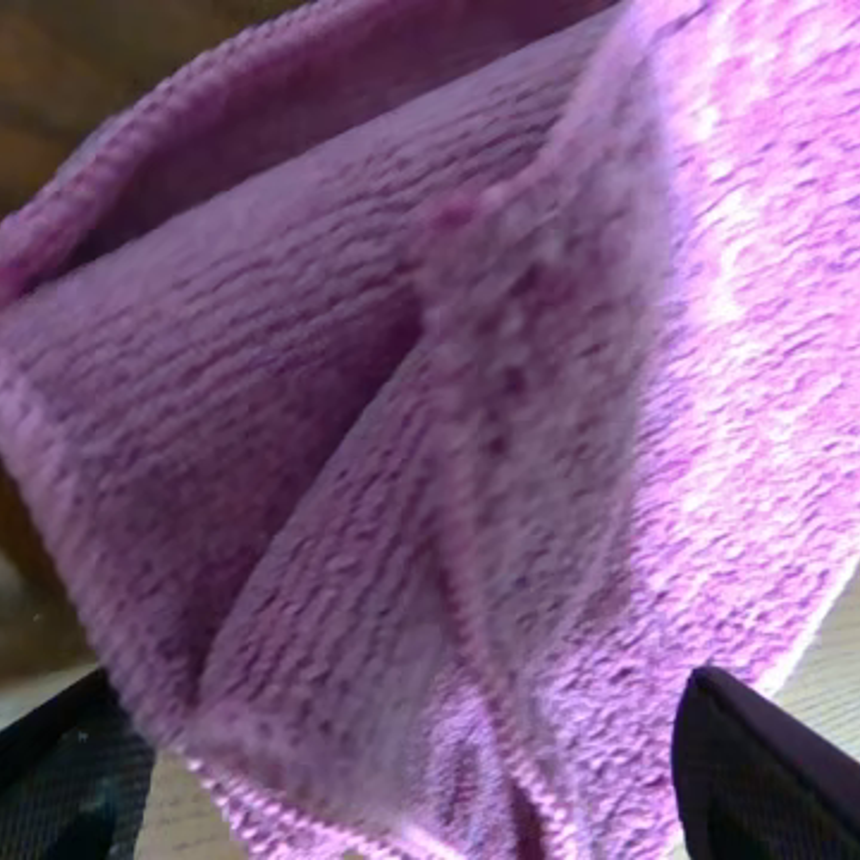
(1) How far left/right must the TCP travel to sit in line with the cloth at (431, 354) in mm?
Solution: 3mm right
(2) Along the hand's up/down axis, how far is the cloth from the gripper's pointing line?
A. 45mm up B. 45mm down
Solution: A
